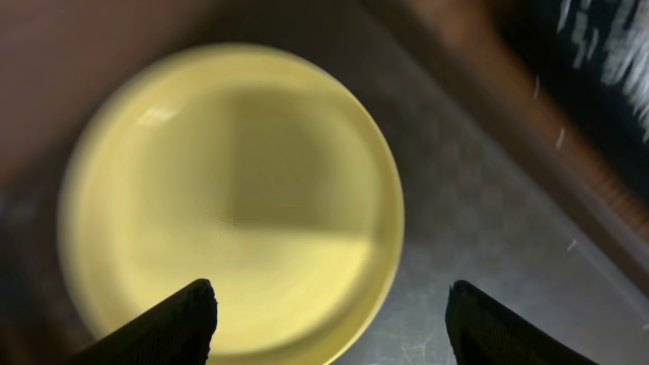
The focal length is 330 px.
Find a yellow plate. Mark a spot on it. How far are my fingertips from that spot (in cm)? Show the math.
Where the fingertips would meet: at (323, 299), depth ≈ 9.5 cm
Yellow plate: at (228, 203), depth ≈ 20.3 cm
Ahead = object depth − fingertip depth = 20.3 − 9.5 = 10.8 cm
Right of the fingertips ≈ -6.0 cm
Down from the fingertips ≈ -2.1 cm
Total distance = √(ahead² + right² + down²) = √(10.8² + (-6.0)² + (-2.1)²) = 12.5 cm
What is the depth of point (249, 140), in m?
0.206
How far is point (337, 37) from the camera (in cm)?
20.9
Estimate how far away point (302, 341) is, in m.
0.188
